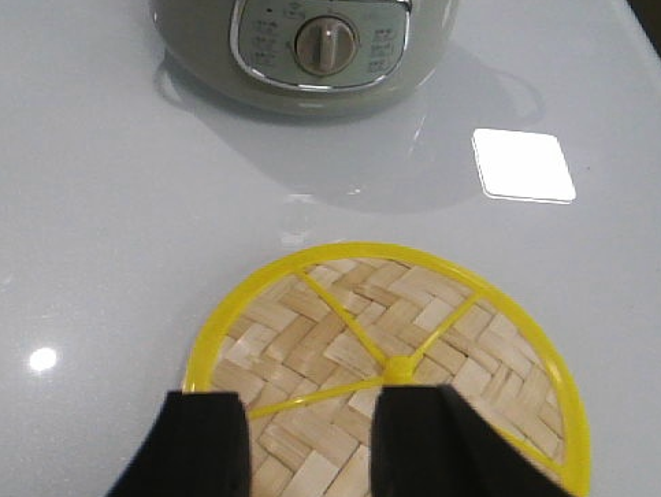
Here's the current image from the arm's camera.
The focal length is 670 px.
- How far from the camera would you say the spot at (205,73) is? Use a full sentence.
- The range from the camera to the spot at (205,73) is 492 millimetres.
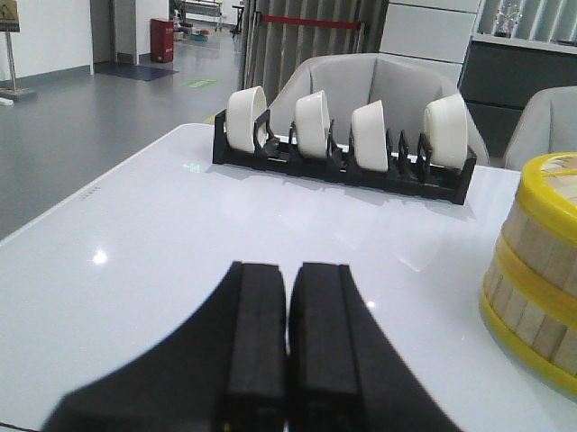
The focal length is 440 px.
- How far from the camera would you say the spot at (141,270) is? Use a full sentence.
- The range from the camera to the spot at (141,270) is 432 millimetres.
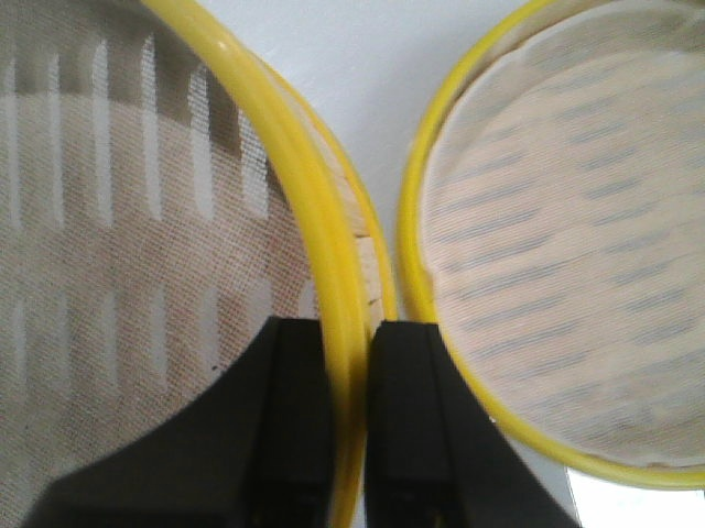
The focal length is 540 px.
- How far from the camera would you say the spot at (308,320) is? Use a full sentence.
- The range from the camera to the spot at (308,320) is 112 millimetres.
